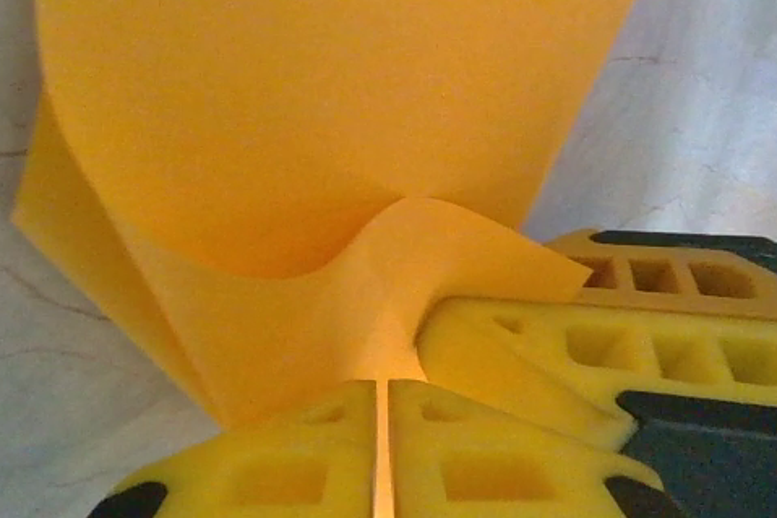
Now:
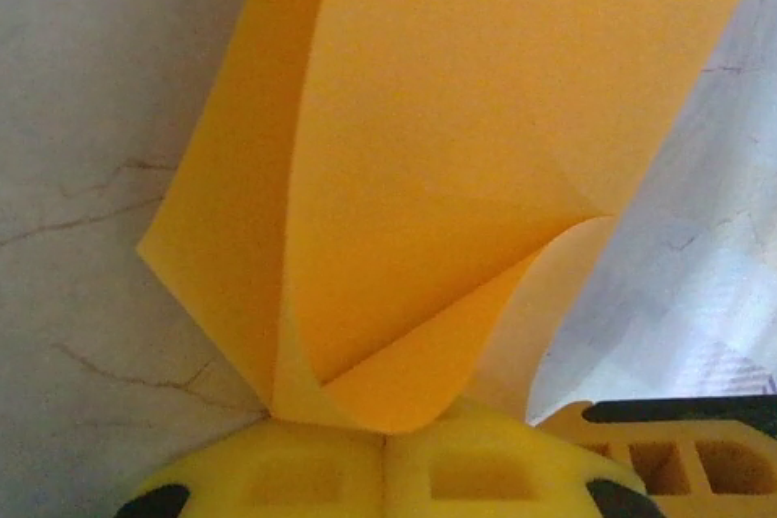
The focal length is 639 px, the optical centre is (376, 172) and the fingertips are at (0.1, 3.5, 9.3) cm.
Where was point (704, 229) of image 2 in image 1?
[635, 214]
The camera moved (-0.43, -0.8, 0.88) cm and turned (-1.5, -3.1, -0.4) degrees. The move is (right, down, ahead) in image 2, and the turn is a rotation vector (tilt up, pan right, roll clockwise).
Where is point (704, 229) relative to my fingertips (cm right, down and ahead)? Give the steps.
In image 1: (635, 214)
Lens distortion: small
Corrected for the turn = (635, 214) rotated by (1.5, 3.1, 0.4) degrees = (676, 200)
Disparity in y = 200 − 229 = -29 px
Pixels from centre = 200 − 172 = 28 px
Depth = (focal length × move down − pixels from centre × move ahead) ÷ disparity = (639 × (-0.8) − 28 × 0.88) ÷ (-29) = (-511.2 − 24.64) ÷ (-29) = -535.84 ÷ (-29) = 18.5 cm
Right of the camera = (x − centre x) × depth ÷ focal length = (704 − 376) × 18.5 ÷ 639 = 9.5 cm
Down from the camera = (y − centre y) × depth ÷ focal length = (229 − 172) × 18.5 ÷ 639 = 1.7 cm
From the fingertips = (right, down, depth) − fingertips = (9.5, 1.7, 18.5) − (0.1, 3.5, 9.3) = (9.4, -1.8, 9.2) cm
Between the fingers? no
